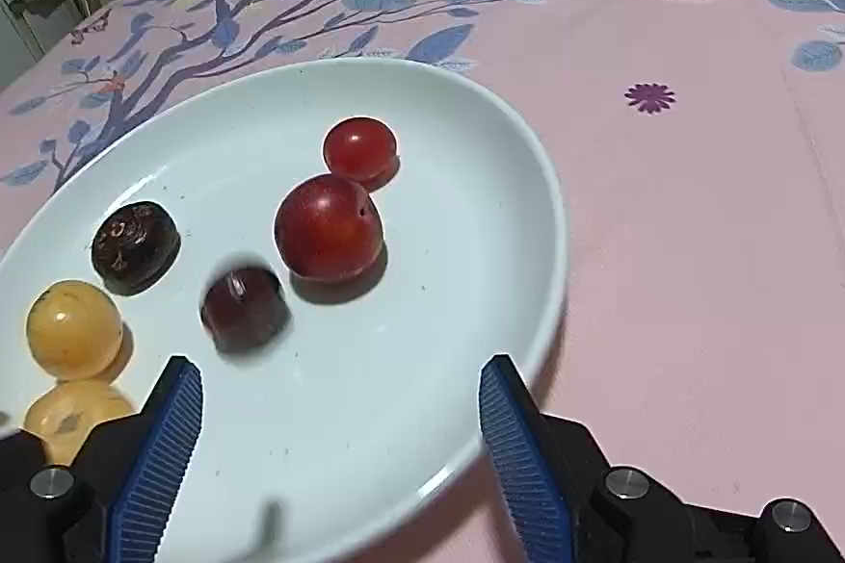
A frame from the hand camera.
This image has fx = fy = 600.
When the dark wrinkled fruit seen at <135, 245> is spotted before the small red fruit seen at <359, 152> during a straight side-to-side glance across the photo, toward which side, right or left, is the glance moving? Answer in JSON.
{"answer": "right"}
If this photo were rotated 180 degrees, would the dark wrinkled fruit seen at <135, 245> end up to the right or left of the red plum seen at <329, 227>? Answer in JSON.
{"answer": "right"}
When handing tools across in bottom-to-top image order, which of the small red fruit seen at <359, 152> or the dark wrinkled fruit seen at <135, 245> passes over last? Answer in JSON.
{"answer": "the small red fruit"}
